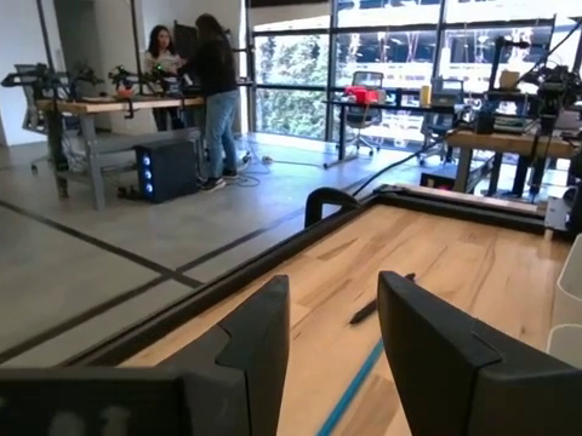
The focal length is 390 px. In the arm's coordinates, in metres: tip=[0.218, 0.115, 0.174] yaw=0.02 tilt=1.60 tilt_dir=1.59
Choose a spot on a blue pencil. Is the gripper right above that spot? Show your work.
Blue pencil: pixel (342, 406)
Spot straight below the gripper: below the picture
Offset right in the picture ≈ 0.035 m
Offset up in the picture ≈ 0.151 m
Picture right, in the arm's axes = (cos(yaw), sin(yaw)) = (cos(0.02), sin(0.02)) = (1.000, 0.020)
Picture up, in the arm's axes = (-sin(yaw), cos(yaw)) = (-0.020, 1.000)
Move = offset right * picture right + offset up * picture up = 0.035 * (1.000, 0.020) + 0.151 * (-0.020, 1.000) = (0.032, 0.152) m
Target = tip + move = (0.218, 0.115) + (0.032, 0.152) = (0.250, 0.267) m
Distance to move = sqrt(0.032^2 + 0.152^2) = 0.155 m
Lined up (within 0.02 m)? 0.155 >= 0.02, so no
